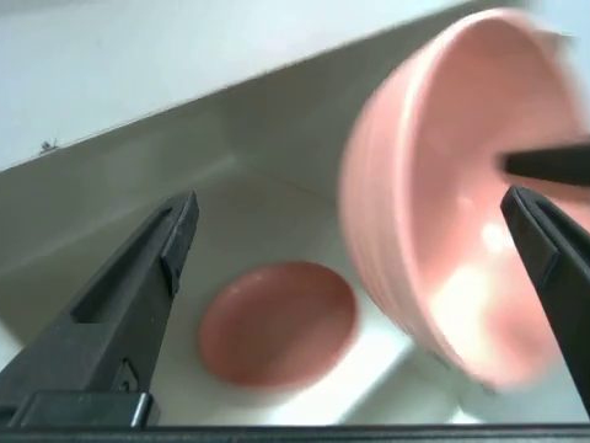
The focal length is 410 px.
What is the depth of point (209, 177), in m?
0.75
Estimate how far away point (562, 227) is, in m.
0.11
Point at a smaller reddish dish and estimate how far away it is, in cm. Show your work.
Location: (275, 321)
Endpoints: (198, 327), (358, 327)
Apparent size = 358 − 198 = 160 px
Physical size ≈ 17.2 cm
Distance from the camera = focal length × physical size ÷ apparent size = 410 × 17.2 ÷ 160 = 44.1 cm
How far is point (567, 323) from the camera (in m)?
0.10
